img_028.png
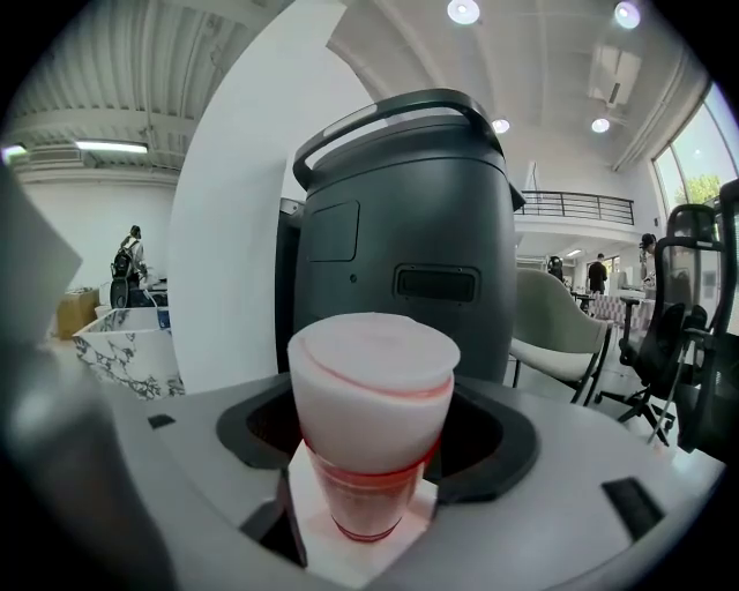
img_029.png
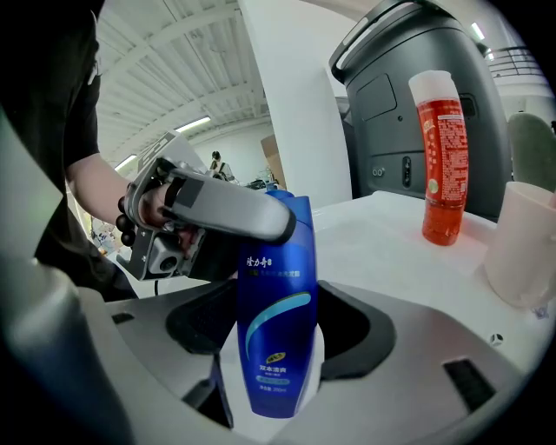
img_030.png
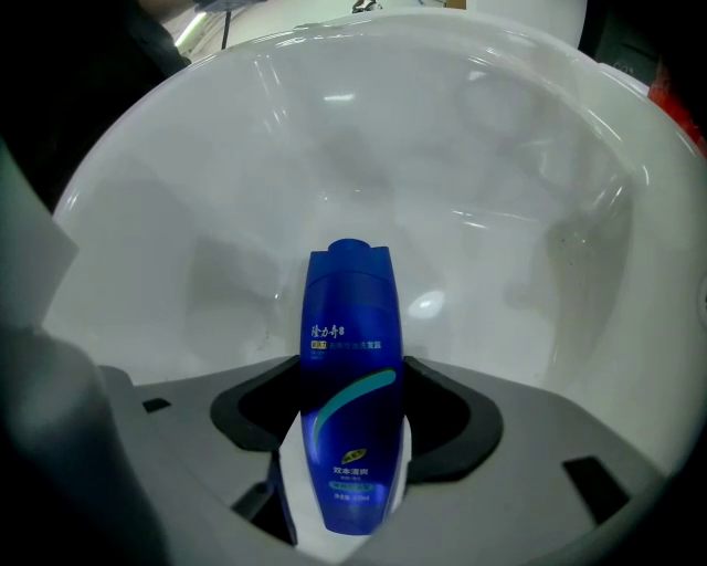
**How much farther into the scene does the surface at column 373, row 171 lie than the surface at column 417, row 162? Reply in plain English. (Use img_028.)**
The surface at column 373, row 171 is 1.7 in farther back.

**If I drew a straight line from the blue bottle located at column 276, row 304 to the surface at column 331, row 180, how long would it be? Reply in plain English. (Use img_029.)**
Straight line: 19.8 in.

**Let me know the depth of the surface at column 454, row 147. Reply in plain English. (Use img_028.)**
Approximately 8.9 in.

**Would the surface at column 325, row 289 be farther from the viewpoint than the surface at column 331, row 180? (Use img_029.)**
no

